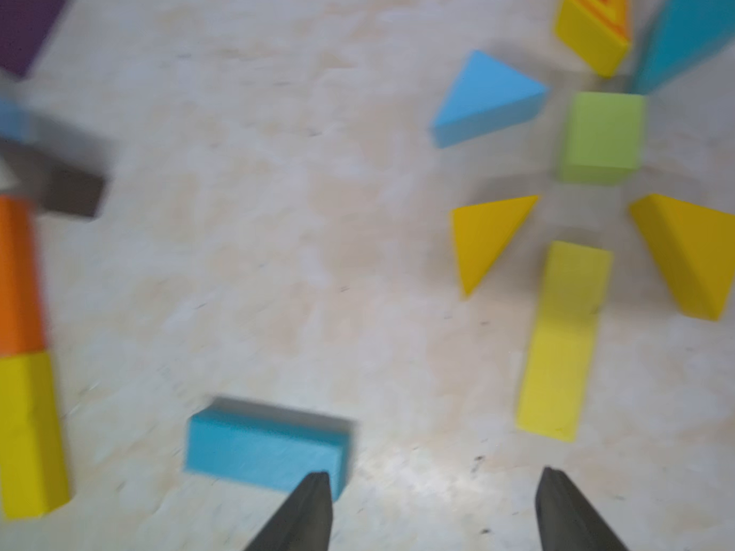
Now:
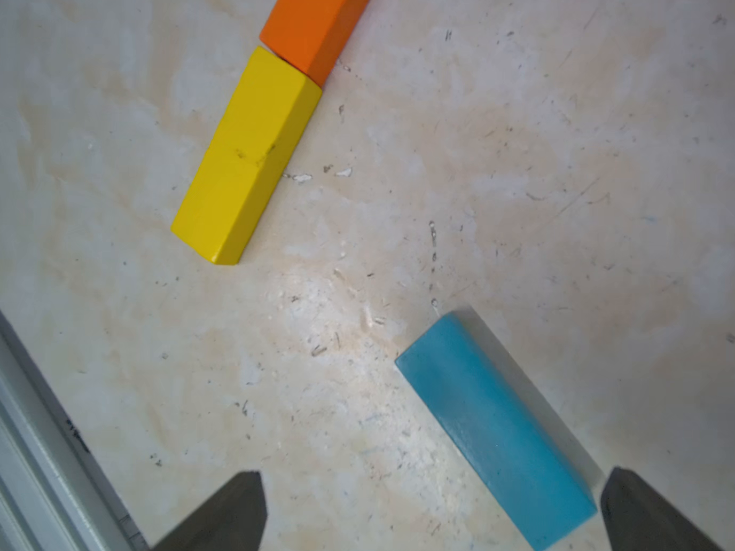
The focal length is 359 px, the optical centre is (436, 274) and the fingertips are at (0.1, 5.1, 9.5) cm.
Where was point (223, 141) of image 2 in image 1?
[1, 433]
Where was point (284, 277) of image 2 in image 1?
[104, 479]
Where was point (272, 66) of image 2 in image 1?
out of view
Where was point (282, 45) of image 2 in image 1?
out of view
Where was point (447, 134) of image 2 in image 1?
[133, 312]
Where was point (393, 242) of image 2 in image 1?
[149, 398]
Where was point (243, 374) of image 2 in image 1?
out of view
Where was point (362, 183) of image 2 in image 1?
[109, 380]
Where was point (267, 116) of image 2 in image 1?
[15, 398]
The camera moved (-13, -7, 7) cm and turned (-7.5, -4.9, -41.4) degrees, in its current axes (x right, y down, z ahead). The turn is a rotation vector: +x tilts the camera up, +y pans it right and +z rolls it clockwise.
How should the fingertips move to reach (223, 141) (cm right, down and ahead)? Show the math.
Same point in image 1: (1, 433)
Lens distortion: small
With the camera's turn undone = (1, 433) rotated by (7.5, 4.9, 41.4) degrees = (84, 88)
Shift in x = 84 − 223 = -139 px
Pixels from centre = 84 − 436 = -352 px
Depth = (focal length × move right − pixels from centre × move ahead) / shift = (359 × (-13) − (-352) × 7) / (-139) = (-4667 − (-2464)) / (-139) = -2203 / (-139) = 15.8 cm
Right of the camera ≈ -9.4 cm
Down from the camera ≈ -5.5 cm
From the fingertips = (right, down, depth) − fingertips = (-9.4, -5.5, 15.8) − (0.1, 5.1, 9.5) = (-9.5, -10.6, 6.3) cm
If I closed now, would that point be between the fingertips? no
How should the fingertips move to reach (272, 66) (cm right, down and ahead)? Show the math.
Same point in image 1: out of view, so can't triangulate
Depth by eye ≈ 15.7 cm
Right of the camera ≈ -7.2 cm
Down from the camera ≈ -8.5 cm
From the fingertips = (right, down, depth) − fingertips = (-7.2, -8.5, 15.7) − (0.1, 5.1, 9.5) = (-7.3, -13.6, 6.2) cm
If I closed now, would that point be between the fingertips? no
